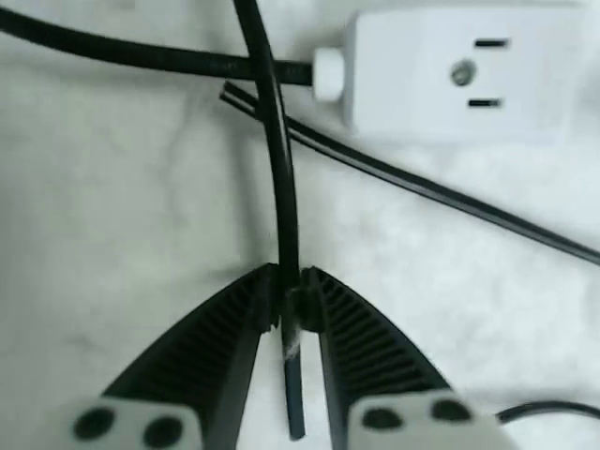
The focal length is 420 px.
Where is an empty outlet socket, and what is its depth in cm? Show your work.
Pixel: (459, 74)
Edge pixels: (322, 73), (580, 71)
Size in pixels = sqrt((580 - 322)**2 + (73 - 71)**2) = 258 px
True size ~ 5.3 cm
Depth = focal length * true size / size in pixels = 420 * 5.3 / 258 = 8.6 cm
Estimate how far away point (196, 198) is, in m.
0.117
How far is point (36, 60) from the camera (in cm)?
10.9
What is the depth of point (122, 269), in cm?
12.3
